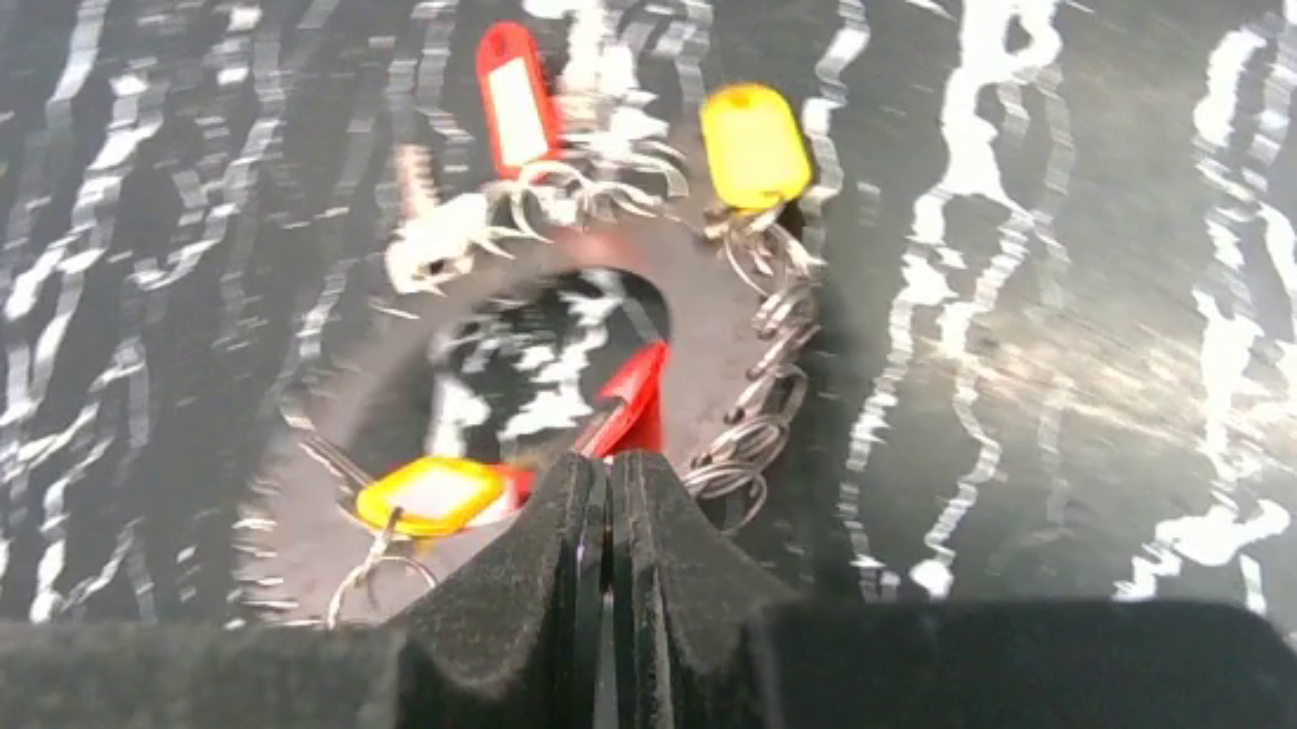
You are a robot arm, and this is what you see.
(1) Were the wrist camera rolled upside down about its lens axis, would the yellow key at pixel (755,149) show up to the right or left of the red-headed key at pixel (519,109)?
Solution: Left
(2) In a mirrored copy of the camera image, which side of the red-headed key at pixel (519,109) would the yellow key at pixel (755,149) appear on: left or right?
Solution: Left
